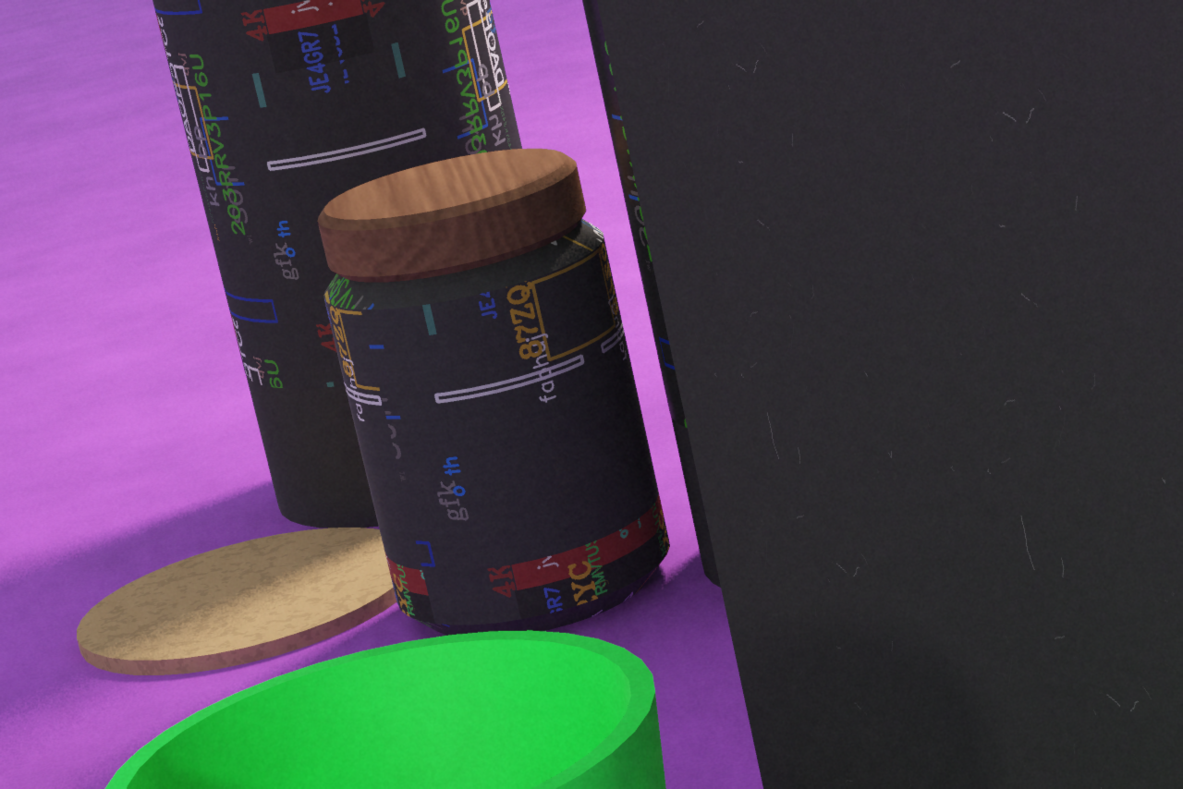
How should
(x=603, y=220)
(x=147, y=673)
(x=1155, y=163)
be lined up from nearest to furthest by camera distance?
(x=1155, y=163)
(x=147, y=673)
(x=603, y=220)

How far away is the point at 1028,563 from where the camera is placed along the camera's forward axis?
0.444 meters

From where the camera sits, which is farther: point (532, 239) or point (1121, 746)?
point (532, 239)

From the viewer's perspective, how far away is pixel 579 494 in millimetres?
739

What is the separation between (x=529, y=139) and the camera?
1345 millimetres

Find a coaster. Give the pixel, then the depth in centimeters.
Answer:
[240, 603], 80.5 centimeters

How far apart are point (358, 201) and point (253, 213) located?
9.9cm

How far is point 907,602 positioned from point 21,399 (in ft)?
2.120

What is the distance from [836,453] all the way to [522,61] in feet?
3.494

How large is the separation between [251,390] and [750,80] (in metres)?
0.412

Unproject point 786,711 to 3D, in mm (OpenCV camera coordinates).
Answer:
(33, 54, 548)

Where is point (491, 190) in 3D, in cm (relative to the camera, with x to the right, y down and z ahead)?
(-2.3, -4.6, 72.9)

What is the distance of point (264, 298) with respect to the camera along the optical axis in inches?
33.47

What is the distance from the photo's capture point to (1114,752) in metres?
0.437

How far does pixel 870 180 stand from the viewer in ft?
1.493

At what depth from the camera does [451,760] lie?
42.8 centimetres

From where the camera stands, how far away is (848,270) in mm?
471

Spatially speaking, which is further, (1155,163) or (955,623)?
(955,623)
